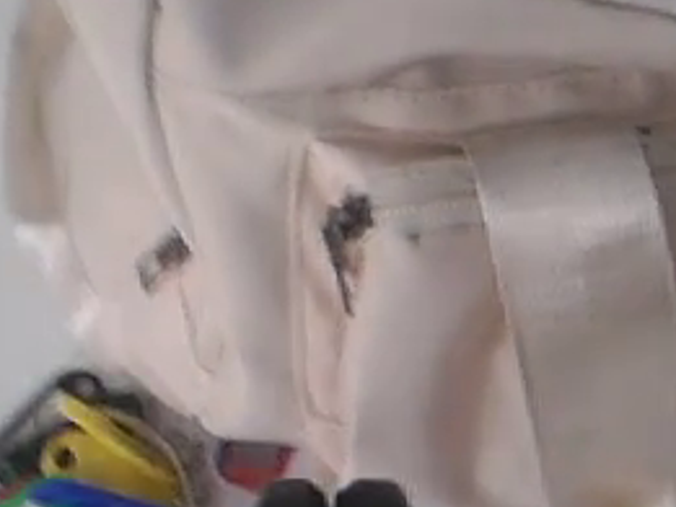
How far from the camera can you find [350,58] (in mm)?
287

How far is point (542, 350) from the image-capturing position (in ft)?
0.958

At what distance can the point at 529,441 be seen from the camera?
328mm

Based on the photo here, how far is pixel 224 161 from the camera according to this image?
0.302m

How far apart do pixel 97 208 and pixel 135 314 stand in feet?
0.140

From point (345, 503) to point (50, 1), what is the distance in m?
0.433

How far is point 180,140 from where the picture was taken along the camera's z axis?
0.997 feet

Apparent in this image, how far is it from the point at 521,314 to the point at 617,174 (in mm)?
38

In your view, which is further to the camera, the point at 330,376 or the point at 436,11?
the point at 330,376

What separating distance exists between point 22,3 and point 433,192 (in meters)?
0.330

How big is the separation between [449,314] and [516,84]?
0.182ft

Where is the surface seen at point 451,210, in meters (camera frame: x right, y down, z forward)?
(0.025, -0.009, 0.282)

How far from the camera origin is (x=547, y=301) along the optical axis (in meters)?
0.286

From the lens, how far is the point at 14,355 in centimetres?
46.8

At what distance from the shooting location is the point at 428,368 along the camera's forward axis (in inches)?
12.07

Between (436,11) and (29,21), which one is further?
(29,21)

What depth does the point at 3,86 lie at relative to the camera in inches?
20.97

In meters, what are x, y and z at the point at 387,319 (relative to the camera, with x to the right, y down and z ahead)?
(0.011, 0.015, 0.295)

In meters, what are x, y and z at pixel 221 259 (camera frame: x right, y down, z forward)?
(-0.029, 0.002, 0.317)

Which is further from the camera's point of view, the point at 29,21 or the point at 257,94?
the point at 29,21

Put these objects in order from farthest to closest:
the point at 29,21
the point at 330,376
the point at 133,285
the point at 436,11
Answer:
the point at 29,21
the point at 133,285
the point at 330,376
the point at 436,11

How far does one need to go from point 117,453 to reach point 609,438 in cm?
16.9

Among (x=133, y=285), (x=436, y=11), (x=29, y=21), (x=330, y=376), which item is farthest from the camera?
(x=29, y=21)
